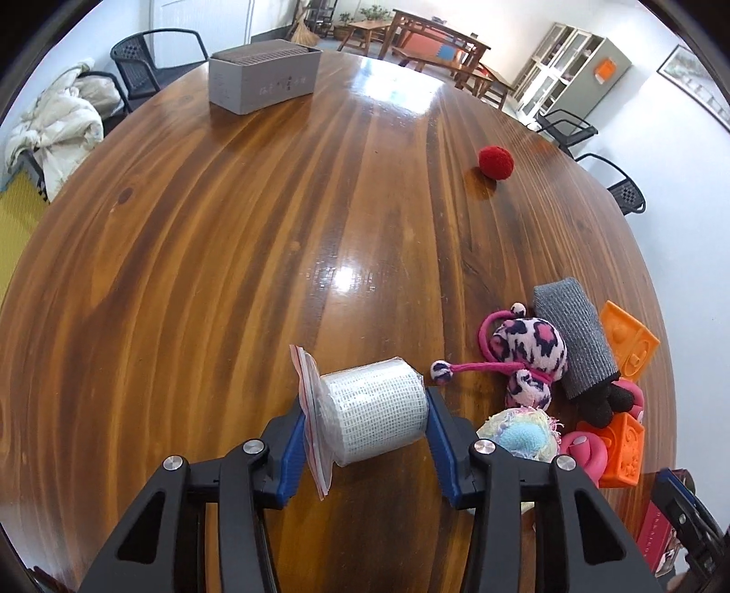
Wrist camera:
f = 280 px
Q: Depth estimate for the spot at pixel column 228, row 324, please. (Unit: centimetres) Round it. Just the number.
A: 14
Q: From the spot at pixel column 228, row 324, how far is the spot at pixel column 410, row 556? (Unit: centimetres) Round it. Just the number.
A: 17
Q: What is the range offset of the spot at pixel column 307, row 222 behind the spot at pixel column 410, row 556? (Unit: centimetres) Round it. Just the number.
A: 6
